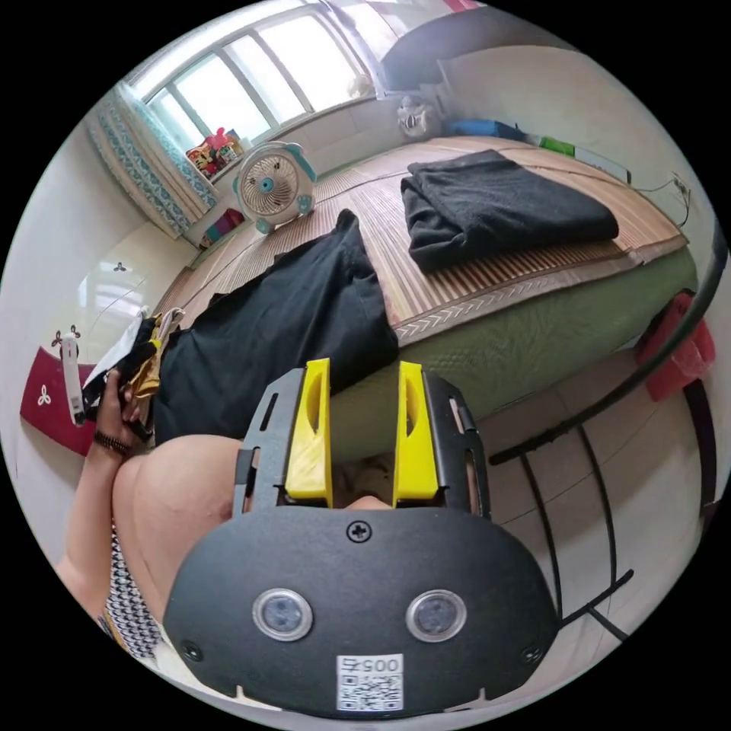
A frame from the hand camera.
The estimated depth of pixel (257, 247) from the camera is 74 centimetres.
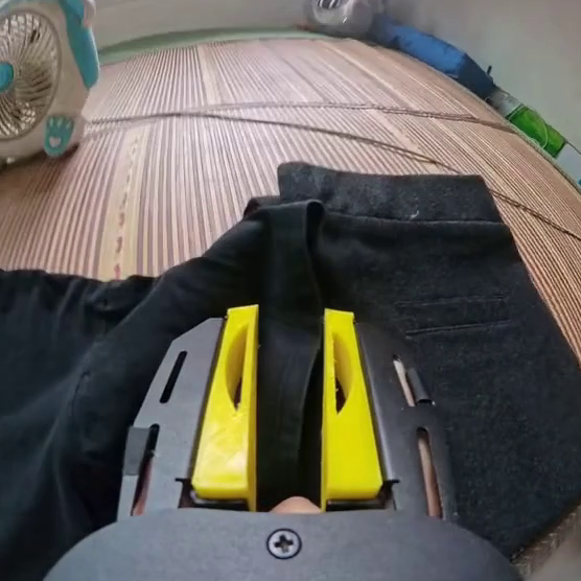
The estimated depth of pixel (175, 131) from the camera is 48 centimetres.
